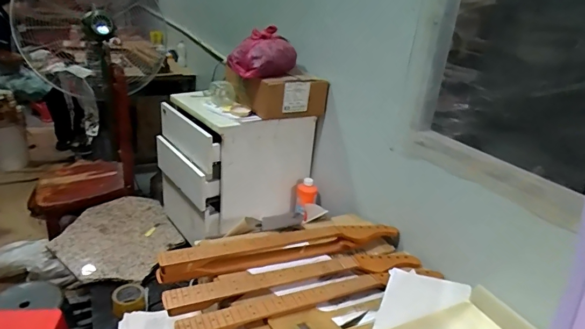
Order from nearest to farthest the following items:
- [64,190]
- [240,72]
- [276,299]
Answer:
[276,299] → [240,72] → [64,190]

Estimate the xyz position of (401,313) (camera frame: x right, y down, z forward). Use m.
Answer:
(0.212, 0.291, 0.794)

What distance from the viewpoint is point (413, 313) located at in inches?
31.84

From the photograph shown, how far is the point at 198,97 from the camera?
140.2 centimetres

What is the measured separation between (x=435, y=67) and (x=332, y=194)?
1.979 ft

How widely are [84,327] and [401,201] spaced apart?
1.168 m

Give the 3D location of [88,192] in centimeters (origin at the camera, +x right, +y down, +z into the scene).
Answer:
(-94.1, 12.8, 188.3)

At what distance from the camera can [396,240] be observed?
1.139 metres

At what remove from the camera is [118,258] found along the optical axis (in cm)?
140.6

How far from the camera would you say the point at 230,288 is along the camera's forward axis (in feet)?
2.951

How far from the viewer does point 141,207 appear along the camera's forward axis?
1.699 metres

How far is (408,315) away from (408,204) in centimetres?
52.9

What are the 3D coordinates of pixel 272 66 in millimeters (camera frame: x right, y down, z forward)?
(-60, -298, 1238)

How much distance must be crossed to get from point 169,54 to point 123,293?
193.9 centimetres

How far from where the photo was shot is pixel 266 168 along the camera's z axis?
1387 millimetres

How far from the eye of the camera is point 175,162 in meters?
1.432

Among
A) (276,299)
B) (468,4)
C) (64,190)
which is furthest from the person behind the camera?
(64,190)

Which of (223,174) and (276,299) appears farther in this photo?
(223,174)

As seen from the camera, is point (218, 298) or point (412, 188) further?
point (412, 188)

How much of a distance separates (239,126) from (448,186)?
2.129ft

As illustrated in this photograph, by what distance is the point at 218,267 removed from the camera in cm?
96.0

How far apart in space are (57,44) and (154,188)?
0.956 metres

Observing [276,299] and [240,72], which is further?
[240,72]
